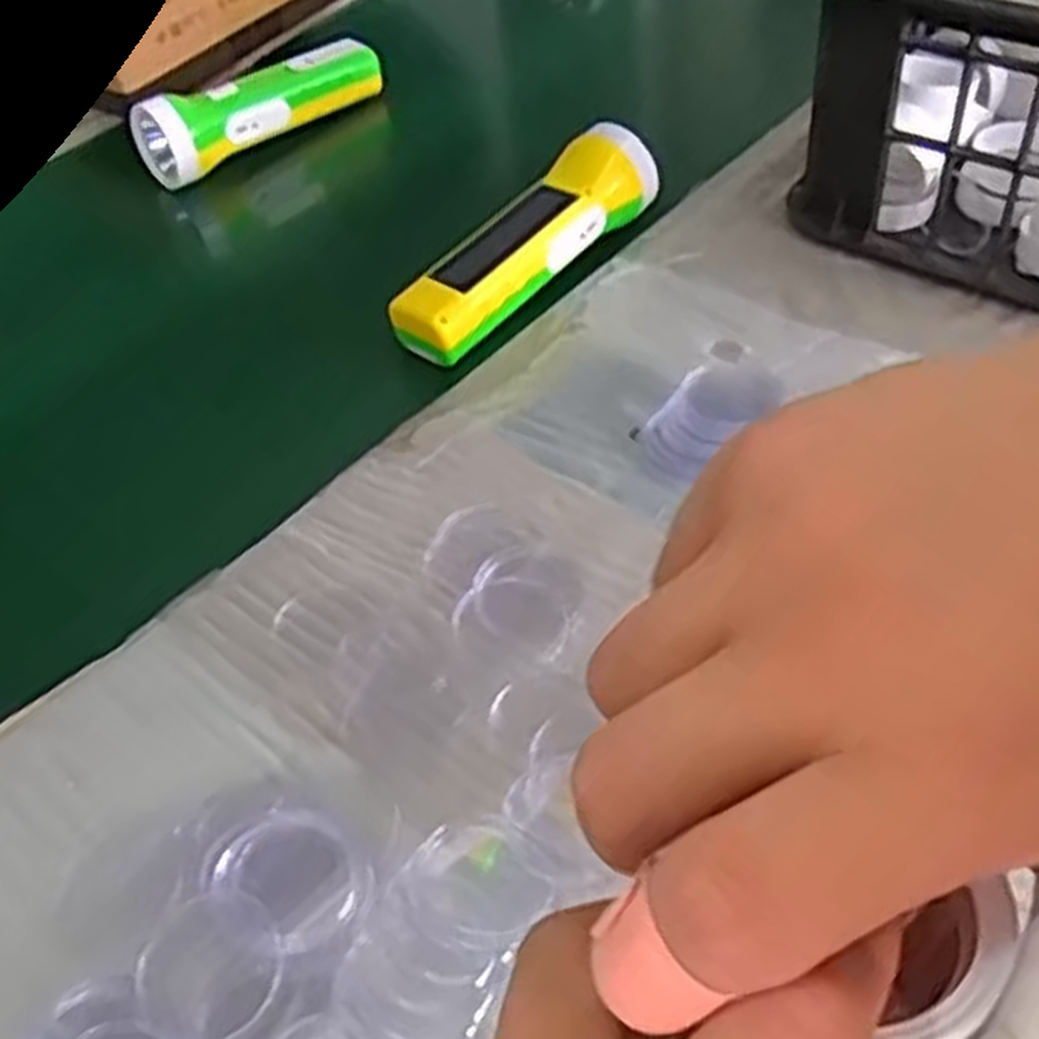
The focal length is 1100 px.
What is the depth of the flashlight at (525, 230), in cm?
56.7
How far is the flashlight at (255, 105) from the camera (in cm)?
70.2
